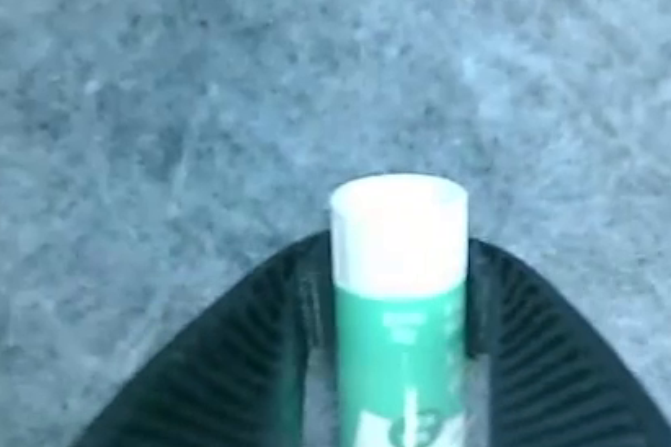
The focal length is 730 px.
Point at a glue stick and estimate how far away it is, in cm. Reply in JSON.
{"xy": [402, 345], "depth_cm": 11.3}
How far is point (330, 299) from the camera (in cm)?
11.8
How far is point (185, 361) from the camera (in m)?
0.095
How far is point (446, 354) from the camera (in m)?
0.115
